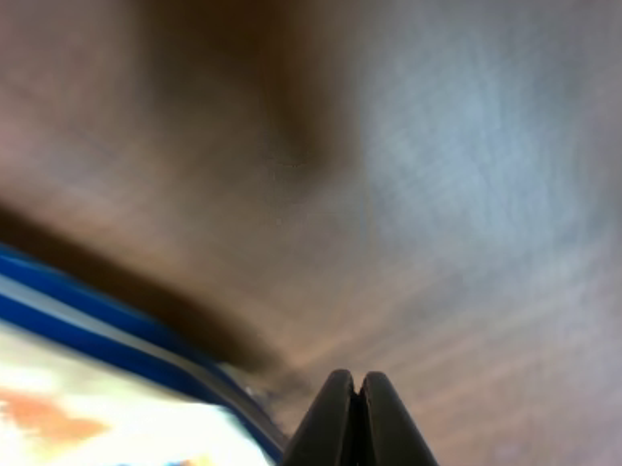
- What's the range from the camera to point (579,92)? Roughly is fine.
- Around 9 centimetres.
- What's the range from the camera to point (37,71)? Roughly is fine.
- Around 10 centimetres.
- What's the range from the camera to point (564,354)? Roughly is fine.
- Around 15 centimetres.
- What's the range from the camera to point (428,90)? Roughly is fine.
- Around 9 centimetres.
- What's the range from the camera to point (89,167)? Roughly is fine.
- Around 11 centimetres.
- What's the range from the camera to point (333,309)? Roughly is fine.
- Around 14 centimetres.
